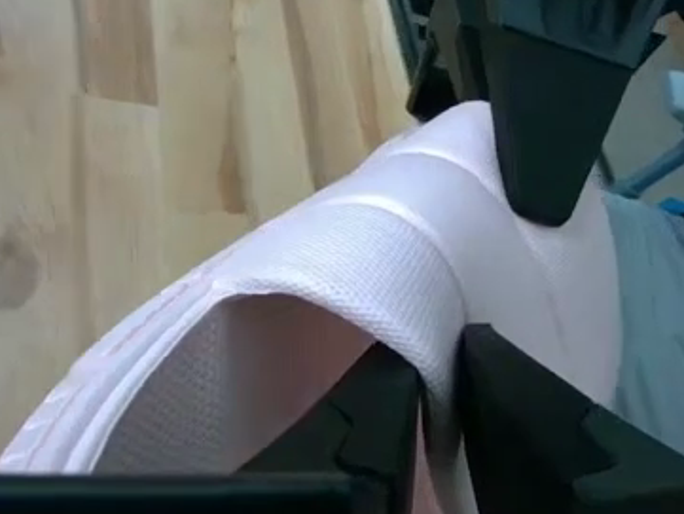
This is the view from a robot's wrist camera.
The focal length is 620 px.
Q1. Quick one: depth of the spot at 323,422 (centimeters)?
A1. 6.9 centimeters, roughly.

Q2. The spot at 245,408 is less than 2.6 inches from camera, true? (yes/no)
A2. no

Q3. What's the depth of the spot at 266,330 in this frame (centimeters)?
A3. Approximately 11.3 centimeters.

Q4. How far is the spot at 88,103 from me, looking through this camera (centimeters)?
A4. Roughly 33.1 centimeters.

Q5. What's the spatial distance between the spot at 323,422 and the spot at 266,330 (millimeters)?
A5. About 45 millimeters, straight-line.

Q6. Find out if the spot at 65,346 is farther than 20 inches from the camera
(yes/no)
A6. no

